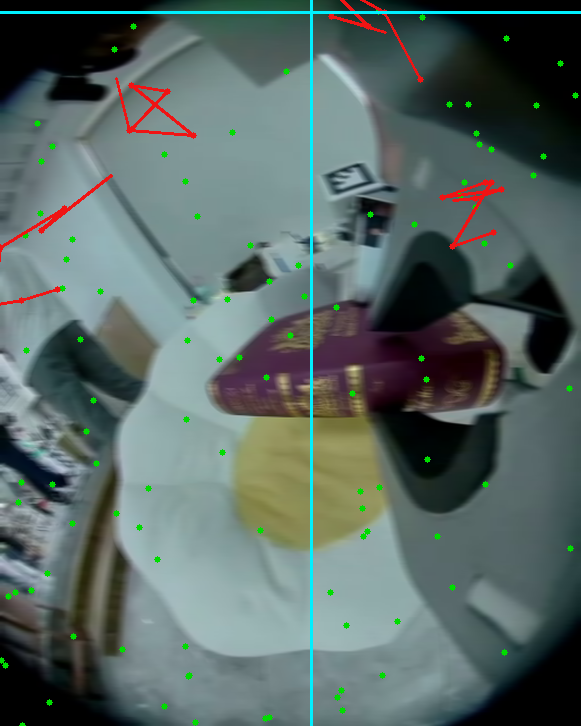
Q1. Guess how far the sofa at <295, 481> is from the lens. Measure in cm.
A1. 24.0 cm

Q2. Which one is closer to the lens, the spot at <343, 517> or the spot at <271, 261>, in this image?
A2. The spot at <343, 517>

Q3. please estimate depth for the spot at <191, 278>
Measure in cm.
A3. 109.9 cm

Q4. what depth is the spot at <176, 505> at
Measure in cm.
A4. 23.5 cm

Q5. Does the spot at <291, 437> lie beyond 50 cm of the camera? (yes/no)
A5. No

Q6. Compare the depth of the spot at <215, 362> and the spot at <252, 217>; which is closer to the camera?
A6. The spot at <215, 362>

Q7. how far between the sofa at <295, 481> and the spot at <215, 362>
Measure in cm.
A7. 38.4 cm

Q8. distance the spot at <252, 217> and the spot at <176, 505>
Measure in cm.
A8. 135.4 cm

